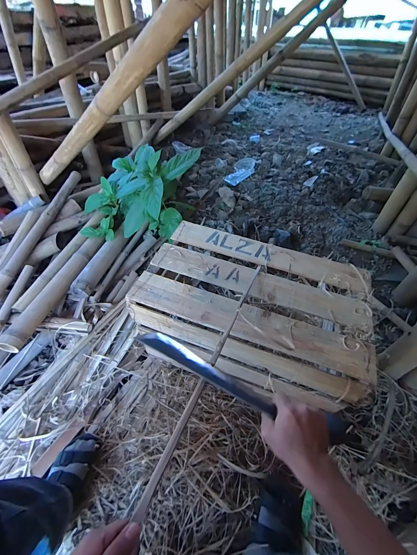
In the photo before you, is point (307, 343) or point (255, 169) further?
point (255, 169)

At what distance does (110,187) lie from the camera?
1144mm

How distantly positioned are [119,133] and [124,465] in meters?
1.930

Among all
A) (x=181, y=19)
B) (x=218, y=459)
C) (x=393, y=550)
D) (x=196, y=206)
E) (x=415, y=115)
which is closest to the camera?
(x=393, y=550)

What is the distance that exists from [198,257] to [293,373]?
0.388m

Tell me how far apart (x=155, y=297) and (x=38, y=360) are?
23.98 inches

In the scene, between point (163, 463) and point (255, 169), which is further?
point (255, 169)

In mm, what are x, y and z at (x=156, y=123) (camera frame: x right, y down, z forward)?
(-357, -1070, 1657)

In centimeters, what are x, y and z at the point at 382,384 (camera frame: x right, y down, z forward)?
(53.6, 32.9, 73.7)

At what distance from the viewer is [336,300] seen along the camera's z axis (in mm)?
618

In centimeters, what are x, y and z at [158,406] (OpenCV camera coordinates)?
(-15.8, 40.9, 75.5)

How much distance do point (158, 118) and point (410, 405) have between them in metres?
1.954

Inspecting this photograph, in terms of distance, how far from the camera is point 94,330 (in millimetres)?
888

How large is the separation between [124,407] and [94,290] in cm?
45.4

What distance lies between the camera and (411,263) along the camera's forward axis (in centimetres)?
110.4

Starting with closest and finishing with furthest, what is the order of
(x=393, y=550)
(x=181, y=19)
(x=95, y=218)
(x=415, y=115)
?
(x=393, y=550)
(x=181, y=19)
(x=95, y=218)
(x=415, y=115)

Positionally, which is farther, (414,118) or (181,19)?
(414,118)

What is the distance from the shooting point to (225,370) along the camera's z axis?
2.181ft

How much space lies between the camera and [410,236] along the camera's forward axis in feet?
4.329

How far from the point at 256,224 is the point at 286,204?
0.284m

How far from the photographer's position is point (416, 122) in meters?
1.708

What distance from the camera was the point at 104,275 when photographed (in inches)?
40.39

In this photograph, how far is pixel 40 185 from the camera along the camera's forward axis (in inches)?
45.31
